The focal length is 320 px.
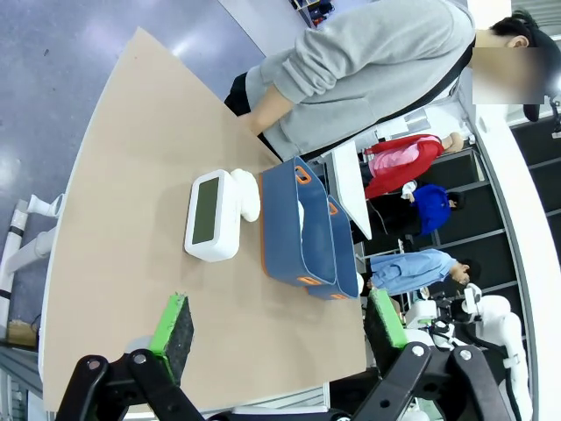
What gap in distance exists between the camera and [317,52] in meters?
0.614

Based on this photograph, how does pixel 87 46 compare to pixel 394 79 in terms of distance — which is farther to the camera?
pixel 87 46

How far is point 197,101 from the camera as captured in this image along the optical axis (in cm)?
58.5

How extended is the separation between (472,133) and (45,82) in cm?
561.2

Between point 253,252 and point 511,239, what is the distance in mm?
4574

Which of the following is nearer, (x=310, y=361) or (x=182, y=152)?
(x=182, y=152)

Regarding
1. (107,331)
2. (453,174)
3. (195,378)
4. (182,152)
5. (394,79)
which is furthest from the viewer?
(453,174)

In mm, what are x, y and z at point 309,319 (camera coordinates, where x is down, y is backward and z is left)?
(269, -786, -76)

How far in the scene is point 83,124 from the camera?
1.170 meters

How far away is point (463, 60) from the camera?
0.635 metres

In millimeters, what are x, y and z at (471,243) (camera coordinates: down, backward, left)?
(425, -4185, -2877)

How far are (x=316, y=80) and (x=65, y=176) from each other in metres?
1.027

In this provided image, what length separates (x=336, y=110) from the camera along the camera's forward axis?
75.1 centimetres

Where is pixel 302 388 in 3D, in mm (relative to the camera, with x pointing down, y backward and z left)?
(401, -662, -52)

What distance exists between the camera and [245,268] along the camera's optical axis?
0.599m

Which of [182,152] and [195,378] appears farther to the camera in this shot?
[182,152]

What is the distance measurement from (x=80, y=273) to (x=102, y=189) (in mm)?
111

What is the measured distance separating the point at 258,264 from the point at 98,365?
55.9cm

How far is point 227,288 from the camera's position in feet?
1.746

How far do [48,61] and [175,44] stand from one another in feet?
3.425

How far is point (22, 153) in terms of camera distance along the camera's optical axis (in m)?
0.891

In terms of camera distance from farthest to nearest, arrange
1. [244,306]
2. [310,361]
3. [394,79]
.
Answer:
1. [310,361]
2. [394,79]
3. [244,306]

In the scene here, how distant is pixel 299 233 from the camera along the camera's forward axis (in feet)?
2.054
